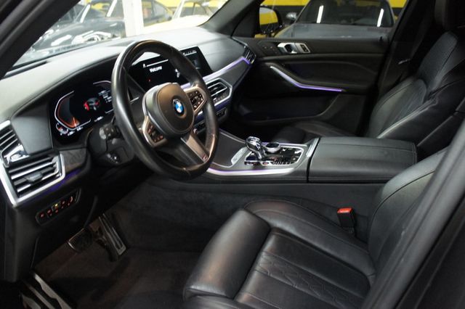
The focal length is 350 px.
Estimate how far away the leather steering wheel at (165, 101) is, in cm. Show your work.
Edges: (131, 44), (197, 176)
True size ≈ 39.3 cm
Apparent size = √((197 − 131)² + (176 − 44)²) = 148 px
Depth = focal length × true size / apparent size = 350 × 39.3 / 148 = 92.9 cm
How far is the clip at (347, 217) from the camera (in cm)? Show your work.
Edges: (346, 207), (346, 227)
True size ≈ 6.4 cm
Apparent size = 227 − 207 = 20 px
Depth = focal length × true size / apparent size = 350 × 6.4 / 20 = 112.0 cm
